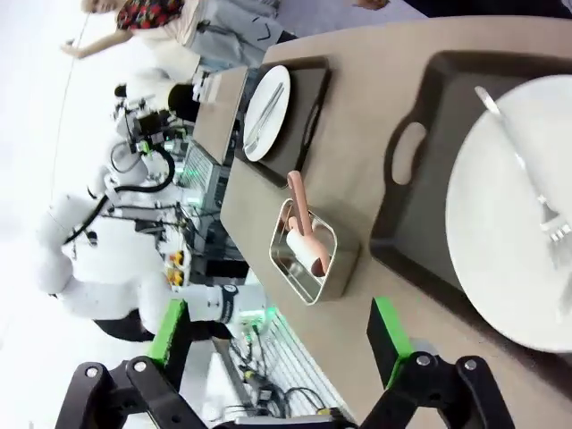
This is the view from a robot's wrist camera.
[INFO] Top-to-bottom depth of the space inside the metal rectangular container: 0.056 m
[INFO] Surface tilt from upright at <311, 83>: 88°
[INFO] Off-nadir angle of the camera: 61°
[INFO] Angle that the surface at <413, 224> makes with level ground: 2°
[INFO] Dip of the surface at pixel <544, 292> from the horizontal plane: 4°
